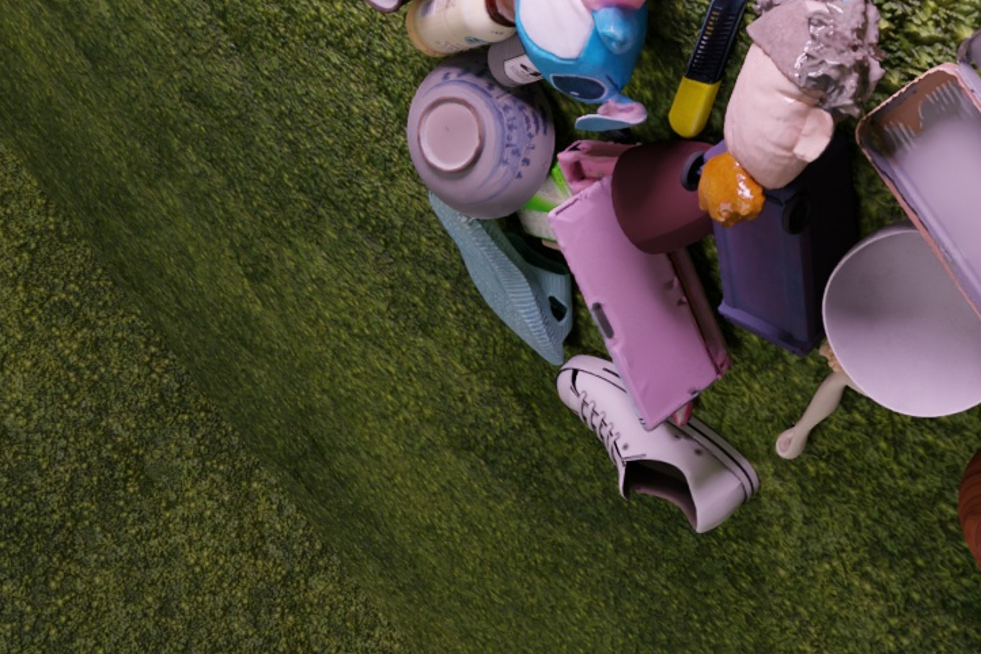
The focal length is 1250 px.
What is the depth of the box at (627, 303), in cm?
105.3
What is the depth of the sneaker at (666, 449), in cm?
127.0
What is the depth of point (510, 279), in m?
1.218
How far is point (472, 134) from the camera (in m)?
1.060
